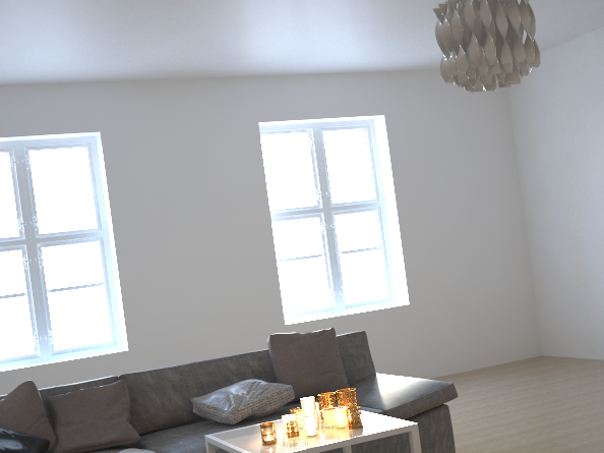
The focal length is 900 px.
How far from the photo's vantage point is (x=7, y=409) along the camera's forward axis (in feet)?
14.5

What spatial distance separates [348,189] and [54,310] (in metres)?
2.75

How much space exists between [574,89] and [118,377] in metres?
4.89

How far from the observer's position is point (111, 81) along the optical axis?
7.19m

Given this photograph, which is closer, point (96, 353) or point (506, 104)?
point (96, 353)

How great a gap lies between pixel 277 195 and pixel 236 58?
1.44 meters

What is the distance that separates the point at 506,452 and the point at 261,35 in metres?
3.24

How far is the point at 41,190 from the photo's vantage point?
7162mm

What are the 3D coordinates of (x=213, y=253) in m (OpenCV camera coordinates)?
(-0.72, 0.22, 7.38)

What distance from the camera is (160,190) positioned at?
23.8 ft

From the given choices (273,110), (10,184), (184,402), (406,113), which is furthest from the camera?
(406,113)

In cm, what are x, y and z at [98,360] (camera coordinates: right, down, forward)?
(-155, 103, 696)

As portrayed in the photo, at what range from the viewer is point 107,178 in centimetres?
711

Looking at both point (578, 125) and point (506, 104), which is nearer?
point (578, 125)

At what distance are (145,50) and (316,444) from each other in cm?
373

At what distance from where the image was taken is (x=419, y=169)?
322 inches

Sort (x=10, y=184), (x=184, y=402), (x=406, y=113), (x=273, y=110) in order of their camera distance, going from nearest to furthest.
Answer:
(x=184, y=402) < (x=10, y=184) < (x=273, y=110) < (x=406, y=113)

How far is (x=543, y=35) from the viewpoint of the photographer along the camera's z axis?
7.38m

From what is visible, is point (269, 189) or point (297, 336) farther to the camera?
point (269, 189)

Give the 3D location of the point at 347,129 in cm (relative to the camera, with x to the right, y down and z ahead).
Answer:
(41, -88, 819)

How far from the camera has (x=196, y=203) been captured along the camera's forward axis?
24.2 feet

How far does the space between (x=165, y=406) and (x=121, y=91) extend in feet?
10.6

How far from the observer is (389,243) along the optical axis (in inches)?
324
